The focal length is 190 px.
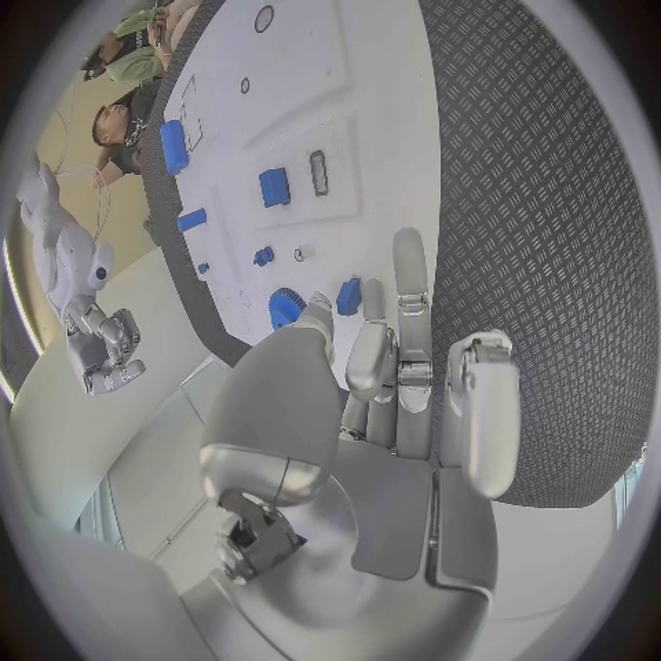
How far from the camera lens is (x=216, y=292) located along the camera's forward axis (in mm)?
288

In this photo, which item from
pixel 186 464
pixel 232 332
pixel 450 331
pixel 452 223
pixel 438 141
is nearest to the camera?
pixel 438 141

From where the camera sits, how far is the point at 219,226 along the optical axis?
0.617 ft

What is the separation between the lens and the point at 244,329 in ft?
0.991

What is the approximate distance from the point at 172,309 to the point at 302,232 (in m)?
1.400

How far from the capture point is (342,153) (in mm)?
96

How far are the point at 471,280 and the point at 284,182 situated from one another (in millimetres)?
141

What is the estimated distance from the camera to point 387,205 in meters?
0.102

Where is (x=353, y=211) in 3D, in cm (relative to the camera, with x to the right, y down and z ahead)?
(1.3, -6.4, 11.3)

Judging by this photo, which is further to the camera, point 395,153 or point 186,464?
point 186,464

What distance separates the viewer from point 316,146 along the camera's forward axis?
3.93 inches

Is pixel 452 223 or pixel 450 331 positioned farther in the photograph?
pixel 450 331

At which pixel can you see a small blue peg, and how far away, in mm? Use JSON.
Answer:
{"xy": [349, 292], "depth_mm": 133}

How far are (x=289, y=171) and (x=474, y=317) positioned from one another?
156 mm

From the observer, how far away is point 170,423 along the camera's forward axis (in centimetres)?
116.7

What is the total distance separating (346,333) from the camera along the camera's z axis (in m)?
0.178

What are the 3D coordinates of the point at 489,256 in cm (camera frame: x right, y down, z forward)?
(9.5, -3.7, 8.7)

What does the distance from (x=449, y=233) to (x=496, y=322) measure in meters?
0.059
